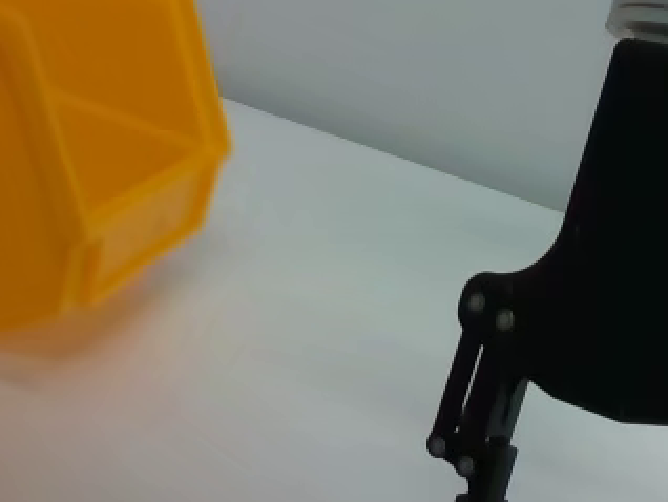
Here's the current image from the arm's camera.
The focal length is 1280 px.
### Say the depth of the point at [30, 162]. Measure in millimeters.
407 millimeters

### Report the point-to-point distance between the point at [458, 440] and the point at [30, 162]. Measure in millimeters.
164 millimeters

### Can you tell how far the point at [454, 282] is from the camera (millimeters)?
640 millimeters

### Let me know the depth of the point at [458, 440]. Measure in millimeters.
342 millimeters

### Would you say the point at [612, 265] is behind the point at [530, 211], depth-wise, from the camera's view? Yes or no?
No

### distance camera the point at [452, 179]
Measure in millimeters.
818 millimeters

